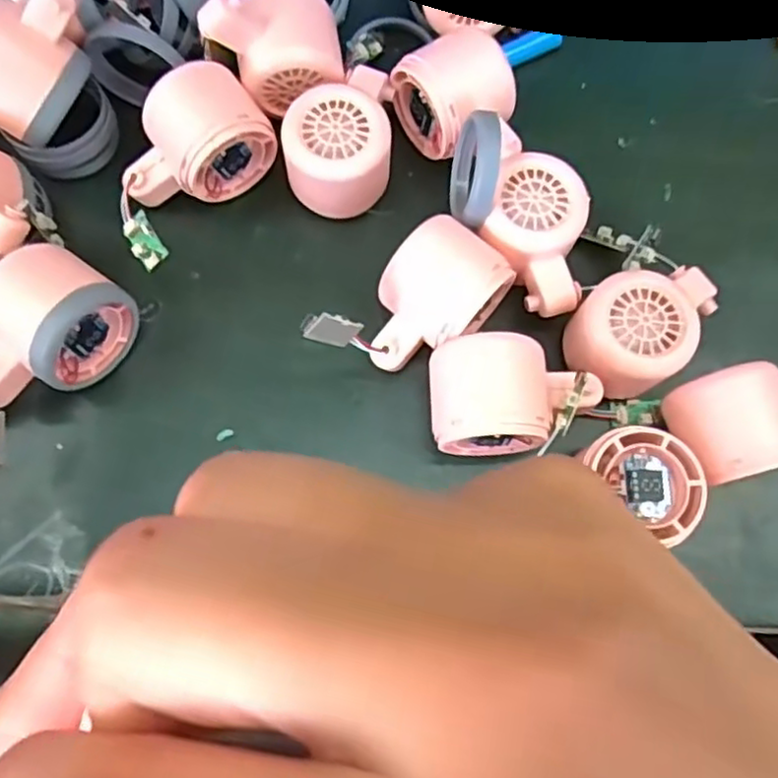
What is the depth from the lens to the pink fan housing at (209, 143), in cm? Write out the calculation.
Edges: (125, 170), (269, 170)
Actual size across the line of sight: about 7.9 cm
Size in pixels = 269 - 125 = 144 px
Focal length: about 690 px
Depth = focal length * actual size / size in pixels = 690 * 7.9 / 144 = 37.9 cm
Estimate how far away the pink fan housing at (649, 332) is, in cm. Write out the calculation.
Edges: (564, 332), (701, 332)
Actual size across the line of sight: about 7.4 cm
Size in pixels = 701 - 564 = 137 px
Depth = focal length * actual size / size in pixels = 690 * 7.4 / 137 = 37.3 cm
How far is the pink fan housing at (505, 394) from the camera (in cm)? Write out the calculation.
Edges: (429, 394), (604, 394)
Actual size across the line of sight: about 9.0 cm
Size in pixels = 604 - 429 = 175 px
Depth = focal length * actual size / size in pixels = 690 * 9.0 / 175 = 35.5 cm
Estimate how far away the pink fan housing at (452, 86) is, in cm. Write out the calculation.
Edges: (399, 123), (510, 64)
Actual size across the line of sight: about 7.1 cm
Size in pixels = sqrt((510 - 399)^2 + (123 - 64)^2) = 126 px
Depth = focal length * actual size / size in pixels = 690 * 7.1 / 126 = 38.9 cm
